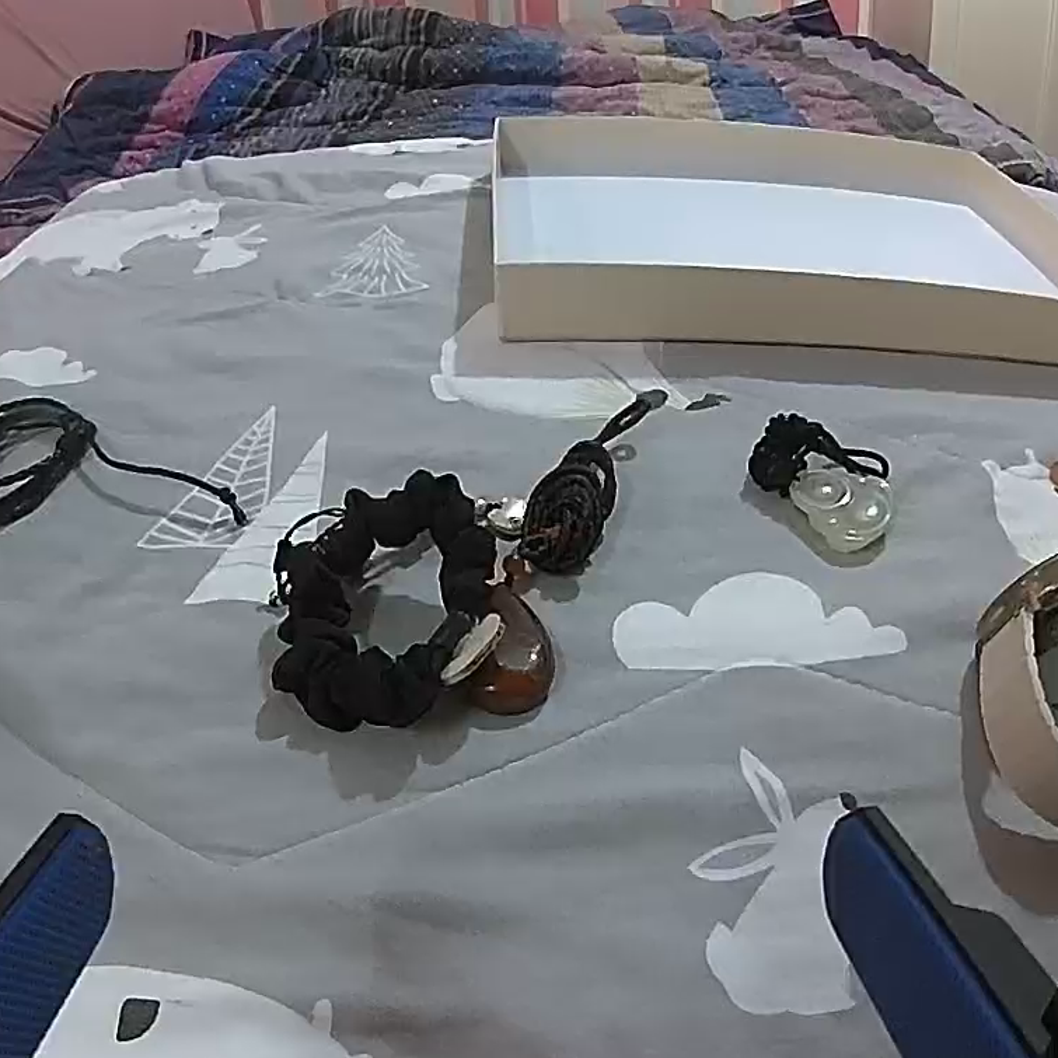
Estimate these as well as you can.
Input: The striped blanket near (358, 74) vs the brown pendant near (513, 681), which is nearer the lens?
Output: brown pendant
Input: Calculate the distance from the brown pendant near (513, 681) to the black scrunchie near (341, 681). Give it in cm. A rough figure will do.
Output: 4
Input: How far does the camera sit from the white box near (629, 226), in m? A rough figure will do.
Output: 0.43
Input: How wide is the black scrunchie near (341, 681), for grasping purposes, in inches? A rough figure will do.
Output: 2
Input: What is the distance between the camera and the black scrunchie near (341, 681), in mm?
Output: 205
